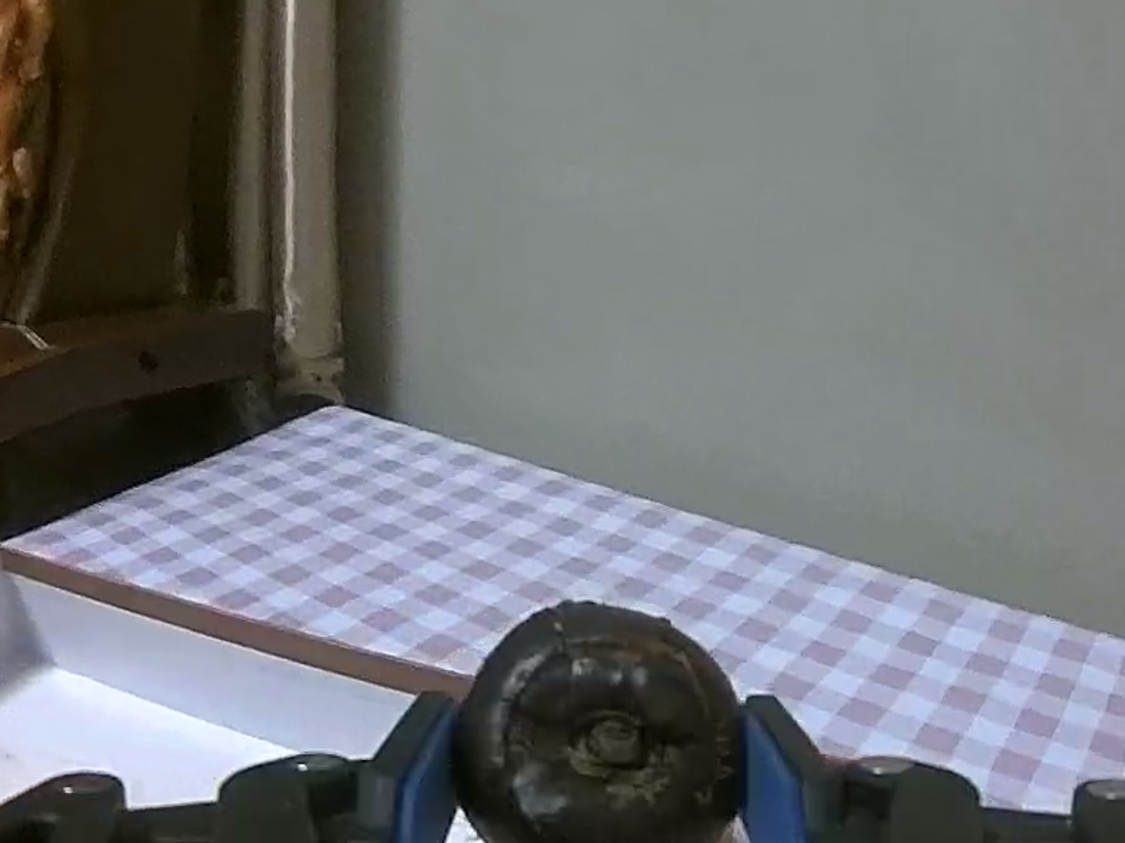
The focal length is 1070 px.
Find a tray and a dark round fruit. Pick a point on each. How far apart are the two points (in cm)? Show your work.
Tray: pixel (17, 667), depth: about 35.5 cm
Dark round fruit: pixel (597, 763), depth: about 12.7 cm
Offset across the image: about 22.5 cm
Depth offset = 35.5 - 12.7 = 22.8 cm
Straight-line distance = sqrt(offset across the image^2 + depth offset^2) = sqrt(22.5^2 + 22.8^2) = 32.0 cm
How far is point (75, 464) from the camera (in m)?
0.565
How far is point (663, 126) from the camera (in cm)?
54.2
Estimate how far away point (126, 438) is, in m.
0.594
